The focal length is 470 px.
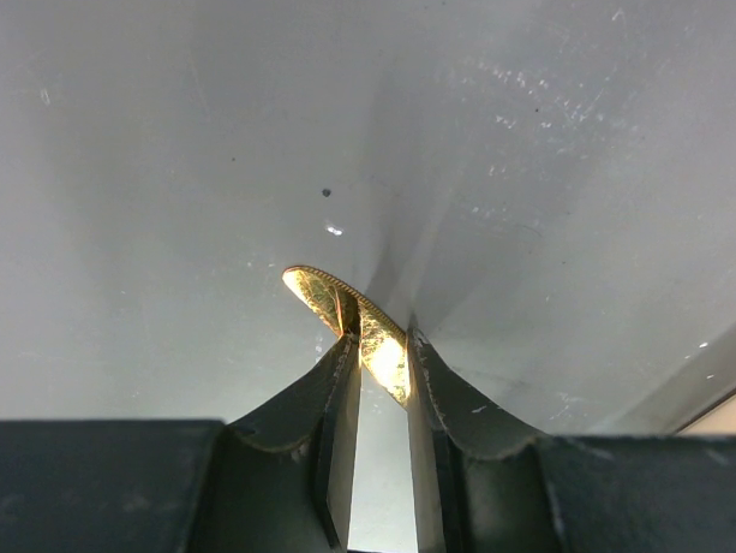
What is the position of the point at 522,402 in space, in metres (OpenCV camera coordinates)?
(0.058, 0.047, 0.173)

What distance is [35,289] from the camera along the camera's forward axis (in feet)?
0.440

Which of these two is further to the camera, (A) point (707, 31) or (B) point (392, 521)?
(B) point (392, 521)

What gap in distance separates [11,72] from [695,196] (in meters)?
0.153

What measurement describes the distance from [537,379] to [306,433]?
116 mm

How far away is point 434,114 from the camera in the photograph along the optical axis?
3.89 inches

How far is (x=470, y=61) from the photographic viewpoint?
9.1 centimetres

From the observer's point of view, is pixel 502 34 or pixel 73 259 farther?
pixel 73 259

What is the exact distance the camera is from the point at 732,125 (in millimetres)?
99

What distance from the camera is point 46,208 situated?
0.116 m

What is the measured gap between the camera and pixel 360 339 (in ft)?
0.478

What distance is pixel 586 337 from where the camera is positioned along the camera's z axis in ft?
0.484

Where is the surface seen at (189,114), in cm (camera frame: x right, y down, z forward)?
(-3.8, -3.4, 9.9)

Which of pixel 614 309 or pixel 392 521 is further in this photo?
pixel 392 521

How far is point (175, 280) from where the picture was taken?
0.432 ft

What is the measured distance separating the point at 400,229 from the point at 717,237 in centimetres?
8.3

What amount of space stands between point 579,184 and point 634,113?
0.019 m

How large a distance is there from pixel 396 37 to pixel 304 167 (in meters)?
0.034

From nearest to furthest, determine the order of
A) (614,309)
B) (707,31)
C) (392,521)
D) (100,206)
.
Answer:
1. (707,31)
2. (100,206)
3. (614,309)
4. (392,521)

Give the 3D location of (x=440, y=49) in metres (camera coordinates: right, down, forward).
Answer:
(0.014, -0.044, 0.090)

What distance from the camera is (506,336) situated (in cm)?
14.7

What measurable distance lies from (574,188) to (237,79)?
7.9 cm

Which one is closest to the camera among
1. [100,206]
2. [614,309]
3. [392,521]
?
[100,206]
